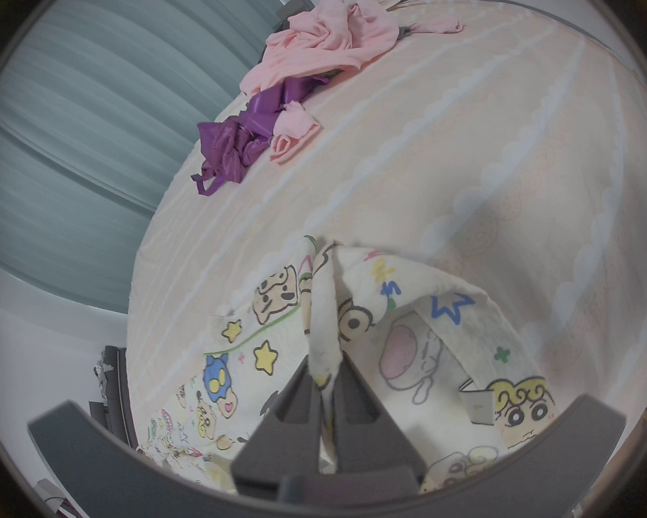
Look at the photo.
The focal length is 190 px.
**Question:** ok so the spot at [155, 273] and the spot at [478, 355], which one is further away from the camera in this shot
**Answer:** the spot at [155, 273]

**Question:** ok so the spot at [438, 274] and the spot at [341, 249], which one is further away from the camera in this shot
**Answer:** the spot at [341, 249]

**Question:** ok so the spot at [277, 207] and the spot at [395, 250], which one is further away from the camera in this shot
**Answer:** the spot at [277, 207]

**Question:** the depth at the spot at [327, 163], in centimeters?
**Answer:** ~16.6 cm

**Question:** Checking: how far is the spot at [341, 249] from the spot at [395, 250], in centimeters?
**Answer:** ~3.3 cm

